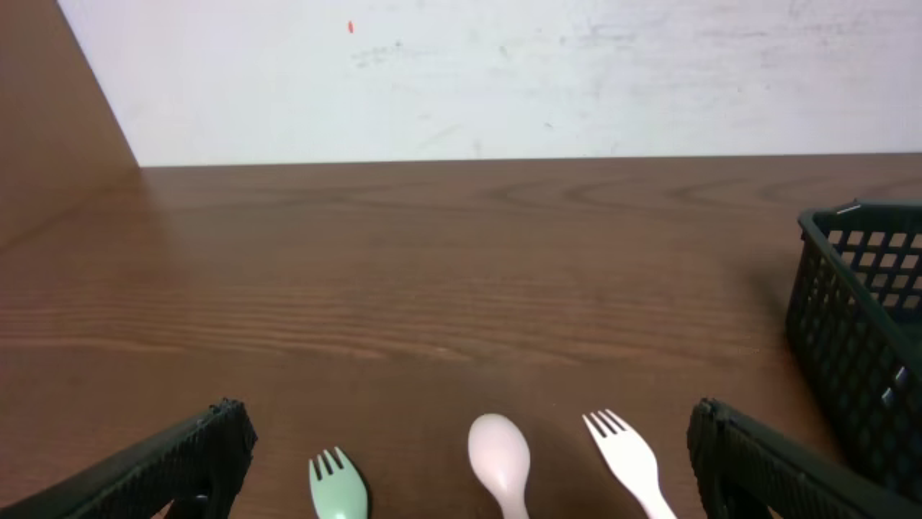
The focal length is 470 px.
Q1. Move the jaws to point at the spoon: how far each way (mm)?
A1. right by 19 and down by 136

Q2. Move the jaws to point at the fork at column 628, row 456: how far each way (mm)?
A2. right by 90 and down by 136

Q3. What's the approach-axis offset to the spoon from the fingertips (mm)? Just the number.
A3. 118

